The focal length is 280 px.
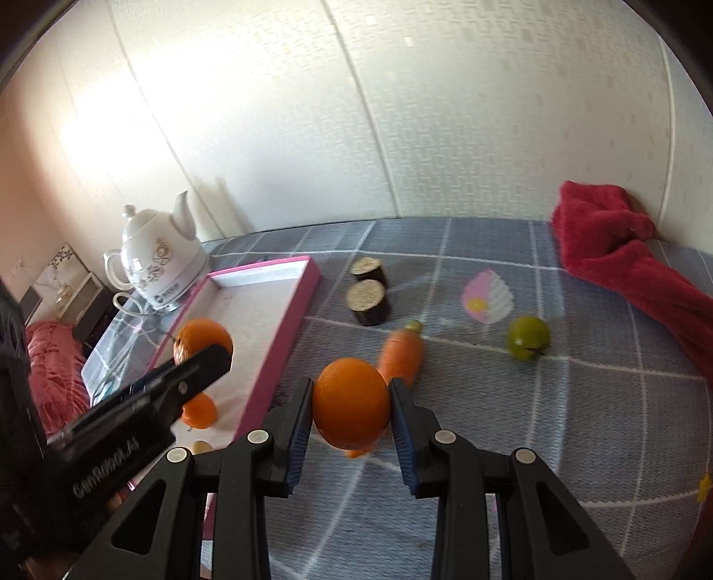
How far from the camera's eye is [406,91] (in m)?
0.222

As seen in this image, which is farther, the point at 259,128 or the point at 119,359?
the point at 119,359

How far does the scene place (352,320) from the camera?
0.843ft

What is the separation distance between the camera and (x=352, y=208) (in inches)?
14.93

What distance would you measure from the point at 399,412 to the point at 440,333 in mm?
136

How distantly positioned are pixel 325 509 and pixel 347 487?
23mm

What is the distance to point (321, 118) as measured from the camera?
28.0 centimetres

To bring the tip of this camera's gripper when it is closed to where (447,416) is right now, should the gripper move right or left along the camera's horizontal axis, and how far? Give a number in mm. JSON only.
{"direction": "right", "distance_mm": 65}

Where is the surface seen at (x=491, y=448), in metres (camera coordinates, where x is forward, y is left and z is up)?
(0.143, -0.091, -0.088)

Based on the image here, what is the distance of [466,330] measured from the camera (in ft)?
0.685

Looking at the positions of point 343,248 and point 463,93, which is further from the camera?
point 343,248

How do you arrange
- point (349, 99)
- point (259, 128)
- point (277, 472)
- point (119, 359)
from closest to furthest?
point (277, 472), point (349, 99), point (259, 128), point (119, 359)

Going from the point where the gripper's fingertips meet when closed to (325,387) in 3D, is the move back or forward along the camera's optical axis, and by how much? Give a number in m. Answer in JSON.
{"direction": "back", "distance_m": 0.024}

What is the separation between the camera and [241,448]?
0.227 feet

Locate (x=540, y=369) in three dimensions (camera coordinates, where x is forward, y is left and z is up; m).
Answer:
(0.163, -0.140, -0.043)

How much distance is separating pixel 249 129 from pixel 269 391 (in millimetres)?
357

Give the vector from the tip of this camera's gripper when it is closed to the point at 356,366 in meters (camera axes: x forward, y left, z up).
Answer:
(-0.019, -0.001, 0.014)

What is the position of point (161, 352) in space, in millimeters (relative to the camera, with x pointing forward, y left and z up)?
(288, 243, -52)

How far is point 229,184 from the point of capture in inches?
16.42

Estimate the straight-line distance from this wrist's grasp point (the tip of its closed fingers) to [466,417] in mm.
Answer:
92

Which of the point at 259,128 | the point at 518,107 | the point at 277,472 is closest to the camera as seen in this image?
the point at 277,472

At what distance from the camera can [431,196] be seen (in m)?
0.317

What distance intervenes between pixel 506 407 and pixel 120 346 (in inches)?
24.14

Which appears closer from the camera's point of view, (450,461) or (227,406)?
(450,461)

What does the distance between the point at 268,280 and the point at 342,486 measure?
0.867 feet

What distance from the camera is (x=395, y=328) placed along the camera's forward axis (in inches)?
9.22

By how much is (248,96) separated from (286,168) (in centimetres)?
13.1
